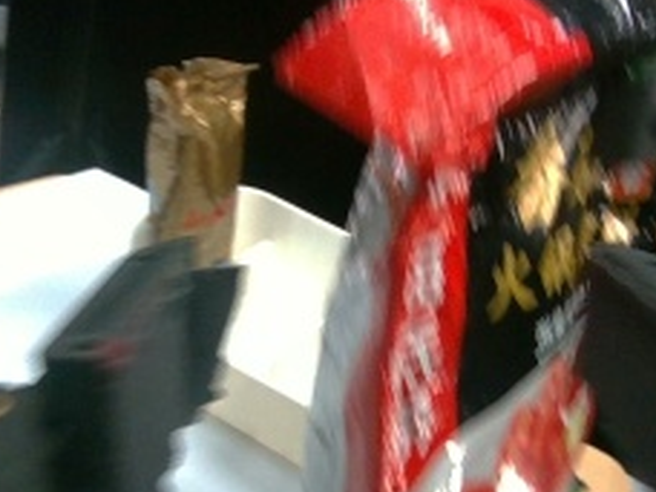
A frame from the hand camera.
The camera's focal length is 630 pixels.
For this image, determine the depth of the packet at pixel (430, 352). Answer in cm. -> 14.8 centimetres.
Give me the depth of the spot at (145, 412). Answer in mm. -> 76 millimetres.
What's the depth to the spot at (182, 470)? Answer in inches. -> 13.2 inches.
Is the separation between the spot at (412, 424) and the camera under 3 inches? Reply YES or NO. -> NO.
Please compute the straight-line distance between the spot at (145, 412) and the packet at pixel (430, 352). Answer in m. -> 0.086 metres.
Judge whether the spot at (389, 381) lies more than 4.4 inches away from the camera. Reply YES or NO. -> YES.
